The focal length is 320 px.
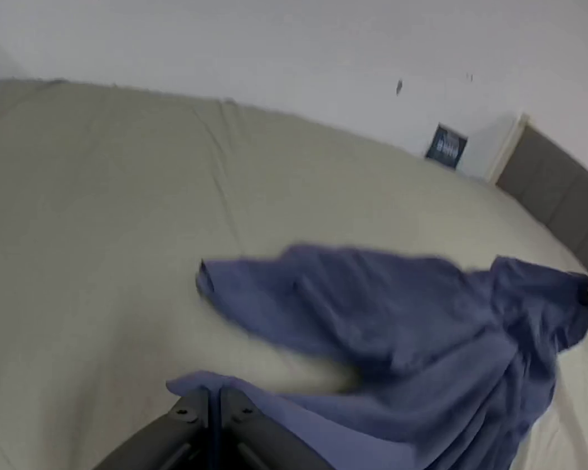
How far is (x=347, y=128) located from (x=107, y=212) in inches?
34.84

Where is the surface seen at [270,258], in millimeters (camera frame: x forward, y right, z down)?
(346, -25, 26)

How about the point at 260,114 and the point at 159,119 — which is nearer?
the point at 159,119

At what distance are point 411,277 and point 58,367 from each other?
1.209 feet

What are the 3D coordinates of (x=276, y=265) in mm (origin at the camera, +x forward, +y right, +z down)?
(306, -16, 29)

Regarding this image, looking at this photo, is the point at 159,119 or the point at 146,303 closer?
the point at 146,303

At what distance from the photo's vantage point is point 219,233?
1.135 ft

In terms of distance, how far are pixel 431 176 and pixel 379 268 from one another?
0.66 metres

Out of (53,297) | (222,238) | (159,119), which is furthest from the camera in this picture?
(159,119)

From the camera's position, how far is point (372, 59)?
907 mm

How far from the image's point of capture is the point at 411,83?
3.227 ft

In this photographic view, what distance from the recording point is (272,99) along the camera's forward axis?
0.92 m

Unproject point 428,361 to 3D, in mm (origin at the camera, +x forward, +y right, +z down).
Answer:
(274, 133, 115)

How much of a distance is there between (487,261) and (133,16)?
1.04 meters

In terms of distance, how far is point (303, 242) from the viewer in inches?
15.25

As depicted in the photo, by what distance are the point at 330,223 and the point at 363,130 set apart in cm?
71.4

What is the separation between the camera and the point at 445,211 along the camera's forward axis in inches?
26.82

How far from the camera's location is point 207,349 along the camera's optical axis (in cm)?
23.4

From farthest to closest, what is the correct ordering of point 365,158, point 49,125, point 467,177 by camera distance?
point 467,177 > point 365,158 > point 49,125

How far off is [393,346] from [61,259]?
317 millimetres

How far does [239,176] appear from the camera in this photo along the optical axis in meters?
0.47

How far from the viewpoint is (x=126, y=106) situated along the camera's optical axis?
0.58 meters

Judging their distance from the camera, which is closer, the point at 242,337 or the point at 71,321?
the point at 71,321
